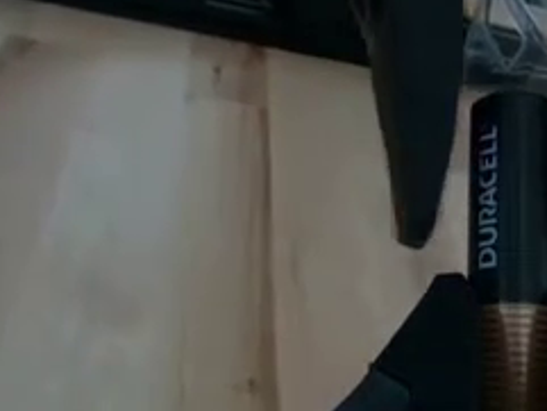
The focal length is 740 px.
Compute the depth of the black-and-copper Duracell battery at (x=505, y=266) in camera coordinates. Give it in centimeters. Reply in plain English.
The estimated depth of the black-and-copper Duracell battery at (x=505, y=266) from the camera is 9.9 centimeters.
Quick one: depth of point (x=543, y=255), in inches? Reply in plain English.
The distance from the camera to point (x=543, y=255) is 3.9 inches.
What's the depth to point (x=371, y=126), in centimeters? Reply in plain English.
The range from the camera to point (x=371, y=126) is 43.1 centimeters.
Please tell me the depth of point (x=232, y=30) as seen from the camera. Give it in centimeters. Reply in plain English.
In this image, the depth of point (x=232, y=30) is roughly 47.0 centimeters.
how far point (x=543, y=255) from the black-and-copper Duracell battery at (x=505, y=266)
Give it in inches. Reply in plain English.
The estimated distance from the black-and-copper Duracell battery at (x=505, y=266) to point (x=543, y=255) is 0.2 inches.
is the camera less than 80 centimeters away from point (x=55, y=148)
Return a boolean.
True
